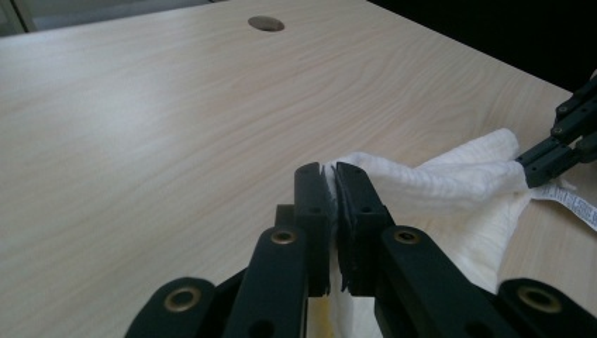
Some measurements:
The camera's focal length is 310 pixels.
Compute the depth of pixel column 237, row 49 in camera coordinates. I need it in cm. No need to be exact. 35 cm
Distance of pixel column 325, row 231 relative to pixel column 289, row 306 (cm)? No need to be exact. 3 cm
Of pixel column 279, row 54 and pixel column 325, row 231, which lies nearer to the camera? pixel column 325, row 231
